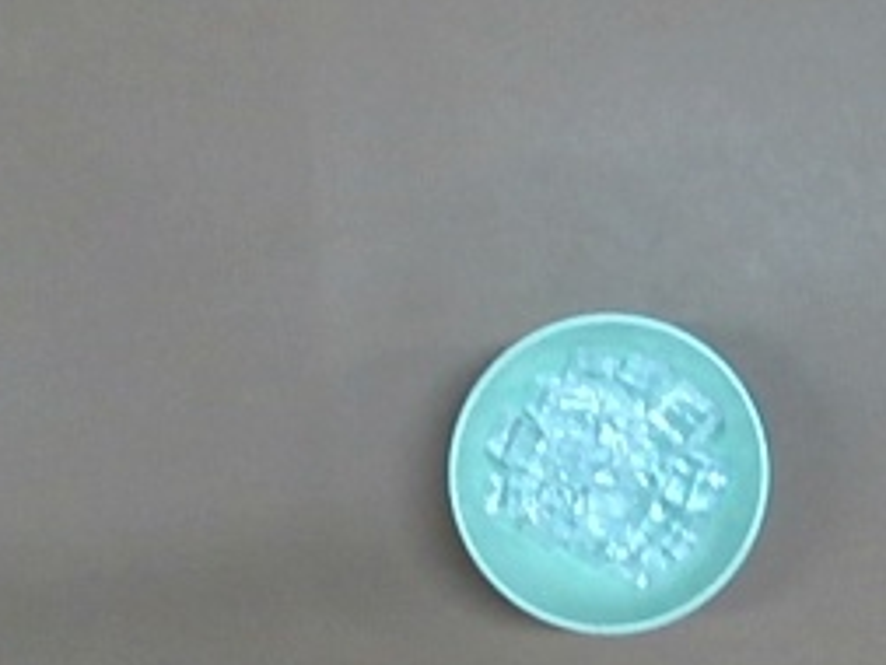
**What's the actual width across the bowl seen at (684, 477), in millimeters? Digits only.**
138

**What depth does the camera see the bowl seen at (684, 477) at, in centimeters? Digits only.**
59.9

